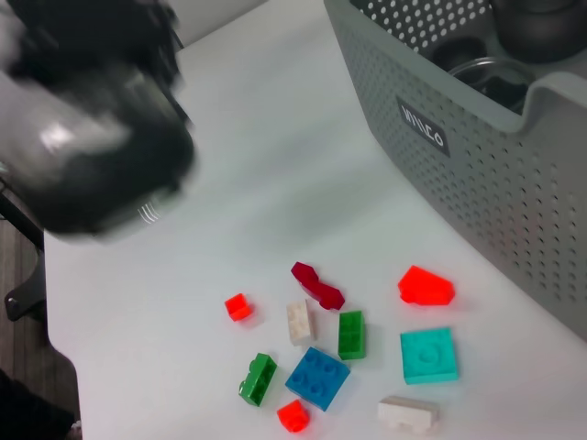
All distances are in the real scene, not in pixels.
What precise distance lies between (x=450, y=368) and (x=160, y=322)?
23.8 cm

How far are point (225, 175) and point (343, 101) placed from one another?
0.455 ft

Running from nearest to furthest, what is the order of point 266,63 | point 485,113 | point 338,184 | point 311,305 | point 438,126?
point 485,113
point 438,126
point 311,305
point 338,184
point 266,63

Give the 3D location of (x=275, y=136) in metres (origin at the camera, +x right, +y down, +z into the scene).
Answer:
(-0.023, -0.088, 0.558)

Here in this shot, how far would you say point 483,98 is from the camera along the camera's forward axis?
0.258 meters

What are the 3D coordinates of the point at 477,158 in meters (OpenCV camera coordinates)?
(0.094, -0.034, 0.295)

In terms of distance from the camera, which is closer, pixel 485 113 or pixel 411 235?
pixel 485 113

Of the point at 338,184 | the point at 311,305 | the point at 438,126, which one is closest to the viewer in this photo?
the point at 438,126

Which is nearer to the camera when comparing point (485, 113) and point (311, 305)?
point (485, 113)

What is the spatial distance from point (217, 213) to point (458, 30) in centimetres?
28.6

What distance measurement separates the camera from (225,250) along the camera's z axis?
479 mm

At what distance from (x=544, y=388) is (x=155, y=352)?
277mm

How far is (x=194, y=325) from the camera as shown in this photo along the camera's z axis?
43.8cm

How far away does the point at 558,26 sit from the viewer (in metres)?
0.464

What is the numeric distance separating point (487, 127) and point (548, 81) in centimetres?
7.0

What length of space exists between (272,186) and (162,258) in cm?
11.9

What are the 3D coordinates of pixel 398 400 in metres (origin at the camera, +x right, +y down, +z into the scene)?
(0.060, 0.107, 0.336)

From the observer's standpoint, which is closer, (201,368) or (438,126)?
(438,126)

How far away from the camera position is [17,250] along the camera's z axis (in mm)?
1999

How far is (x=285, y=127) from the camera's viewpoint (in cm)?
56.1

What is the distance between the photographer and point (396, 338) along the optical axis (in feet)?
1.202

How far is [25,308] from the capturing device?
1.512 m

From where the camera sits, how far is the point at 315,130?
1.770 feet
